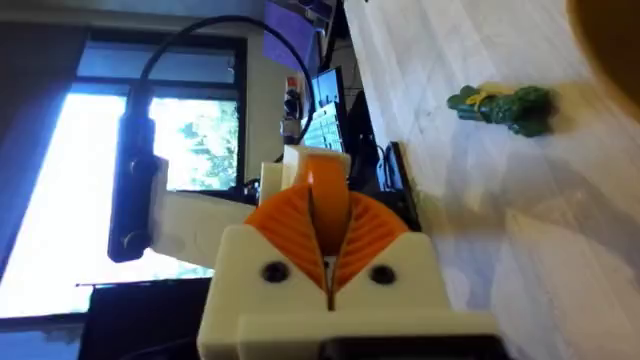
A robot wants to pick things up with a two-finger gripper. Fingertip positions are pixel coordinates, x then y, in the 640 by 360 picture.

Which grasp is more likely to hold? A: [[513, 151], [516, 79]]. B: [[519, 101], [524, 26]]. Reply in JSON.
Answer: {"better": "A", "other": "finger_hits_object"}

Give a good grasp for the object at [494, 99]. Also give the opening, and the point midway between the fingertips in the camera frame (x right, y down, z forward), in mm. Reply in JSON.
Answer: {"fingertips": [[494, 136], [503, 78]], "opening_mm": 46, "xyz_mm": [138, -53, 289]}

